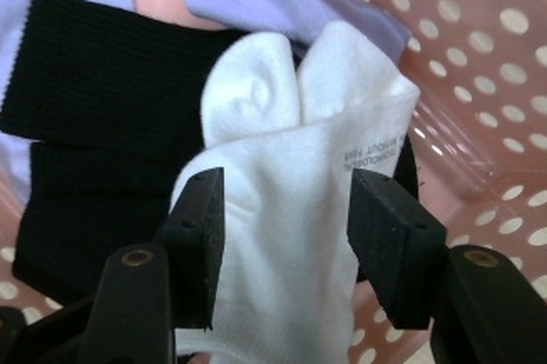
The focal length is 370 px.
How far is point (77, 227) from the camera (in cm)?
15.3
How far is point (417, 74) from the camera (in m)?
0.161
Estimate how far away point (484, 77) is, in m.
0.132
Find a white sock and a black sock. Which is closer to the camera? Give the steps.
White sock: at (296, 142), depth ~ 10.6 cm
Black sock: at (94, 84), depth ~ 17.3 cm
Depths: 10.6 < 17.3
Closer to the camera: white sock
